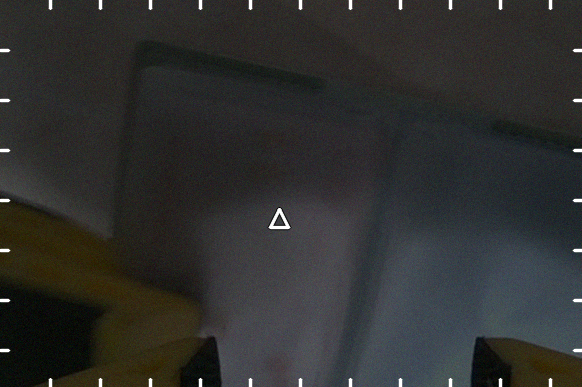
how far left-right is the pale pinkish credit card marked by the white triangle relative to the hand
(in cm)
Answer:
left by 1.7 centimeters
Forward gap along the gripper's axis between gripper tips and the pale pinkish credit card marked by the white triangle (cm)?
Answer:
5.8 centimeters
